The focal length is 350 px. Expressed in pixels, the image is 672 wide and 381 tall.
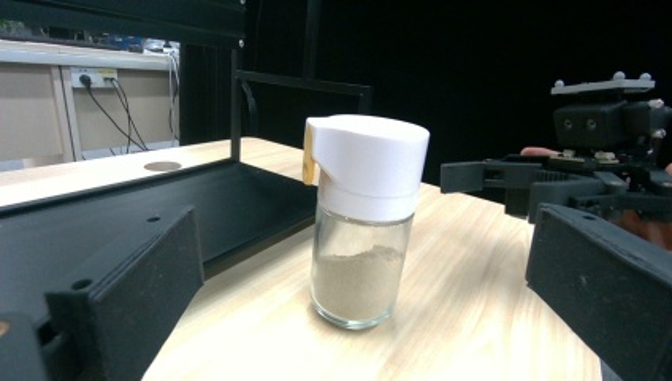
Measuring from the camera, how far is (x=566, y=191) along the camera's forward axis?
0.223 meters

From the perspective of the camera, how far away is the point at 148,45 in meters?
1.847

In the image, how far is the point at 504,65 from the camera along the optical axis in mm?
987

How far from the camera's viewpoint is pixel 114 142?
5.179 feet

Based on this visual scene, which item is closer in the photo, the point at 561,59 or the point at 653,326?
the point at 653,326

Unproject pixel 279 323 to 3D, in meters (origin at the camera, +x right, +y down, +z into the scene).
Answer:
(-0.039, 0.093, 0.241)

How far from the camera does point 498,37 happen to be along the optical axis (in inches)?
38.89

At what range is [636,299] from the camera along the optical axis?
65mm

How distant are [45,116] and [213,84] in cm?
64.9

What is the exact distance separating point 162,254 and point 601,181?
265 millimetres

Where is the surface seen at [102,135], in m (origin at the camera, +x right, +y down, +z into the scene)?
(-1.042, -0.246, 1.523)

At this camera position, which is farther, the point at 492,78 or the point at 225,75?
the point at 225,75

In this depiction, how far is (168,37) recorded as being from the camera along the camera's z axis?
368 millimetres

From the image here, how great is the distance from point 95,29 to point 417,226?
380mm

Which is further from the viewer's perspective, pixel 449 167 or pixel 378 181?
pixel 449 167

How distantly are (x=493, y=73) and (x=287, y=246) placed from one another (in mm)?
929

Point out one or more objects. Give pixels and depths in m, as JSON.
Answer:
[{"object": "shaker", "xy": [363, 230], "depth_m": 0.203}]

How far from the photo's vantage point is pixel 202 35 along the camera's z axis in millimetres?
397
